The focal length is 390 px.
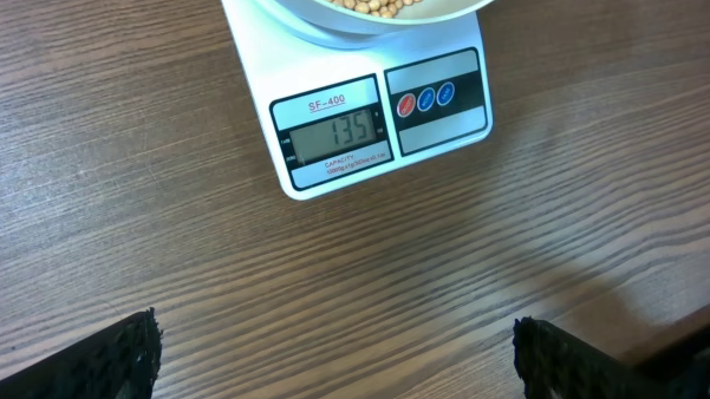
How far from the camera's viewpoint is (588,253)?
0.325 metres

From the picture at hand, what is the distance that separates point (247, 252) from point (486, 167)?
0.181 meters

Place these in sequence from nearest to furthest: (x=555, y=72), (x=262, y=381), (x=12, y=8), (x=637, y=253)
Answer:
1. (x=12, y=8)
2. (x=262, y=381)
3. (x=555, y=72)
4. (x=637, y=253)

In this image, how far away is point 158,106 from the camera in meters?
0.220

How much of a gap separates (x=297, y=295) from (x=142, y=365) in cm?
17.2

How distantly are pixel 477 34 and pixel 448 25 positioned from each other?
0.074ft

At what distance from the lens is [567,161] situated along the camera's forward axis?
30.8 centimetres

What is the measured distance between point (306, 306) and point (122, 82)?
0.580ft

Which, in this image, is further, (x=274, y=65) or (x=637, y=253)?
(x=637, y=253)

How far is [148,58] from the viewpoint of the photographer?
0.708 feet

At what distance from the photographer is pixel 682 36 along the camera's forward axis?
328 mm

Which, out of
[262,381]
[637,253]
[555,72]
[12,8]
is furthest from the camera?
[637,253]

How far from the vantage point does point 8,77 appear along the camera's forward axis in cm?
19.8

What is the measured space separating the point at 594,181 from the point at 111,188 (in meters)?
0.353

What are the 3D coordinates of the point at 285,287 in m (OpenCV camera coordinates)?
(-0.046, 0.058, 0.253)

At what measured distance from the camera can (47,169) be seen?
20.7 cm

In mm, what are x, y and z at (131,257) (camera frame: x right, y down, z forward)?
(-133, 35, 224)

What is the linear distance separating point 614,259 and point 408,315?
19.6 centimetres

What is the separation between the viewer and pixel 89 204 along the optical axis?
21.5 cm

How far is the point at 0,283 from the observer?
207 mm

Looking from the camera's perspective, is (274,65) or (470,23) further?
(470,23)

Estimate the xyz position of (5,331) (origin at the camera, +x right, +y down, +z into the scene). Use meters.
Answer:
(-0.197, 0.074, 0.210)
